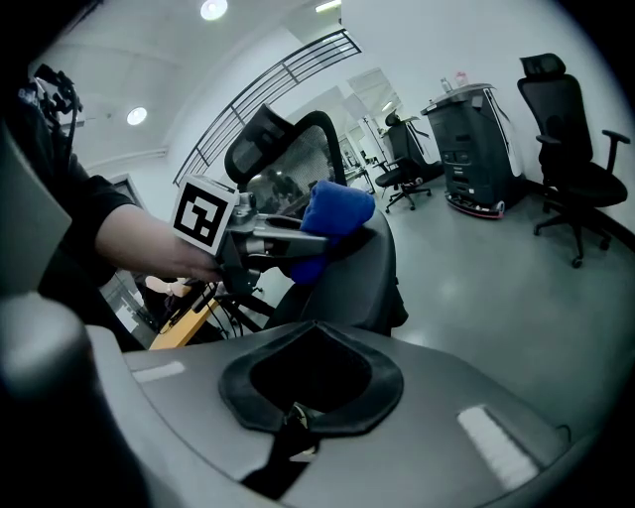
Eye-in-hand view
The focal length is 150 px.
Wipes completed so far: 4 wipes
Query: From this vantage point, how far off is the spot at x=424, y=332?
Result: 0.655 metres
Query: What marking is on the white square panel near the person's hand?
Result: It has a black and white blocky square marker pattern.
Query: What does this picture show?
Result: A wide-angle view of a bright indoor room shows a person's arm with a gripper holding a blue cloth over a dark chair, with more office chairs and a dark machine in the background.
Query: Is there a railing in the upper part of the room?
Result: Yes, there is a railing with horizontal bars up there.
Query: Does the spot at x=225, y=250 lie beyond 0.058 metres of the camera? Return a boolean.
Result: true
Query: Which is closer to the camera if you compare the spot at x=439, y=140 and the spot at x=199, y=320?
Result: the spot at x=199, y=320
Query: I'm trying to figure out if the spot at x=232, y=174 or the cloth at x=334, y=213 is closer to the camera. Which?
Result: the cloth at x=334, y=213
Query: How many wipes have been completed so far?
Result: 4 wipes have been completed so far.
